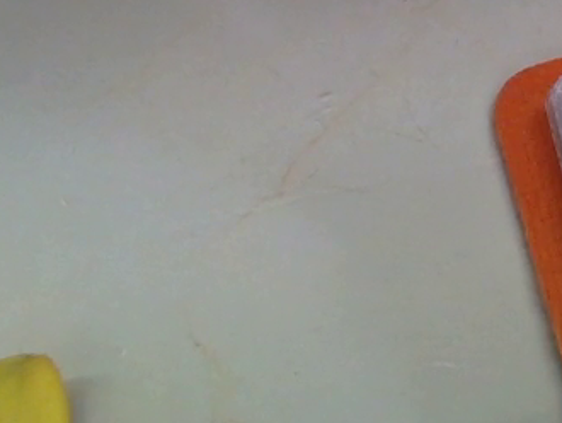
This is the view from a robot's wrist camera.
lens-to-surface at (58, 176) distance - 109 millimeters
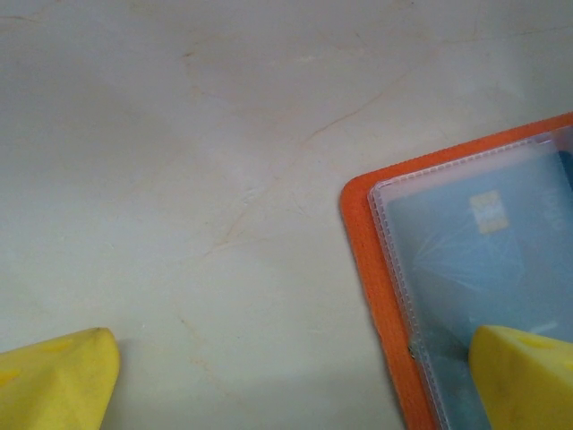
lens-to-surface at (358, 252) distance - 102 millimeters
